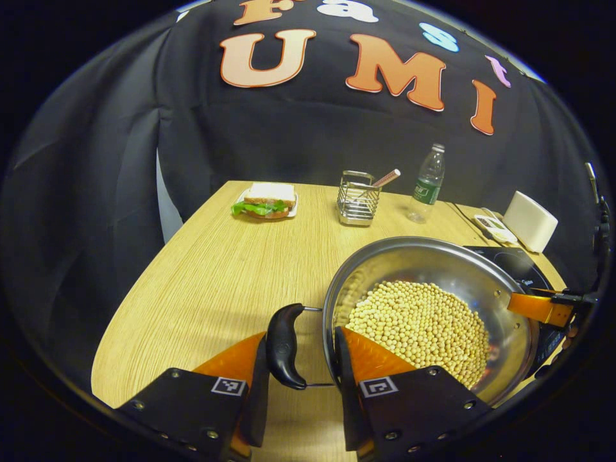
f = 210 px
How far away does the spot at pixel column 454, row 188 sit from the point where this was shot? Roughly is fine.
Answer:
The spot at pixel column 454, row 188 sits about 26 in away.
What's the range from the camera to the spot at pixel column 151, row 341? Roughly is fine.
Answer:
6 in, roughly.
Tell me how far it is between the spot at pixel column 153, row 271 and the spot at pixel column 454, row 188. Roughly is fine.
Answer:
~38 in
